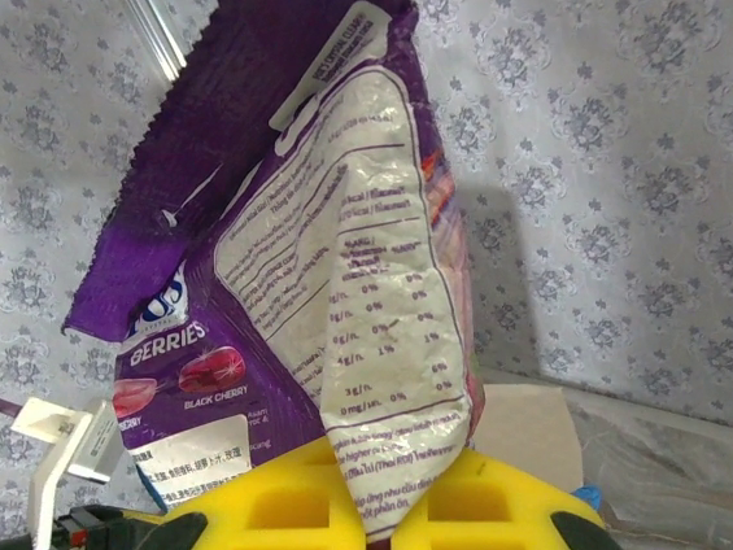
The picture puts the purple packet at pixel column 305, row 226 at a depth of 0.08 m.
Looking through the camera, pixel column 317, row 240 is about 0.08 m away.
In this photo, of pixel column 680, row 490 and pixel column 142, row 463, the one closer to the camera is pixel column 142, row 463.
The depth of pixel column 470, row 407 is 0.07 m.
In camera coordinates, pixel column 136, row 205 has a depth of 0.10 m.
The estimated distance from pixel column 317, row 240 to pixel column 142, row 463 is 0.08 m.
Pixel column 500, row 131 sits 0.48 m from the camera.
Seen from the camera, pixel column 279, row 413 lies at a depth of 0.11 m.
